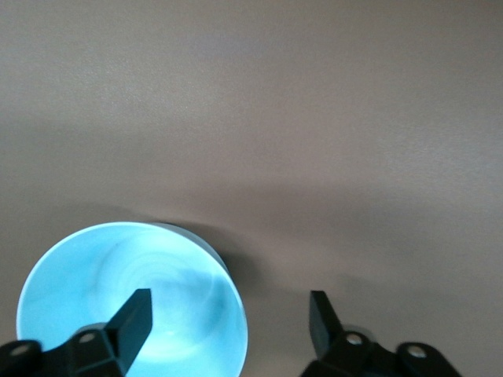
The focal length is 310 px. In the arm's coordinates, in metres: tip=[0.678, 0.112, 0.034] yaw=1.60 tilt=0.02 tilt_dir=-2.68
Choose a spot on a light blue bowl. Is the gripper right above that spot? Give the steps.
Light blue bowl: pixel (81, 282)
Spot straight below the gripper: (236, 276)
Error right in the picture: about -0.093 m
Error up in the picture: about 0.004 m
Picture right, in the arm's axes = (cos(yaw), sin(yaw)) = (cos(1.60), sin(1.60)) = (-0.029, 1.000)
Picture up, in the arm's axes = (-sin(yaw), cos(yaw)) = (-1.000, -0.029)
Move = error right * picture right + error up * picture up = -0.093 * (-0.029, 1.000) + 0.004 * (-1.000, -0.029) = (-0.001, -0.093) m
New position = tip + move = (0.678, 0.112) + (-0.001, -0.093) = (0.677, 0.019) m
Length of the move = sqrt((-0.001)^2 + (-0.093)^2) = 0.093 m
Lined up (within 0.02 m)? 0.093 >= 0.02, so no
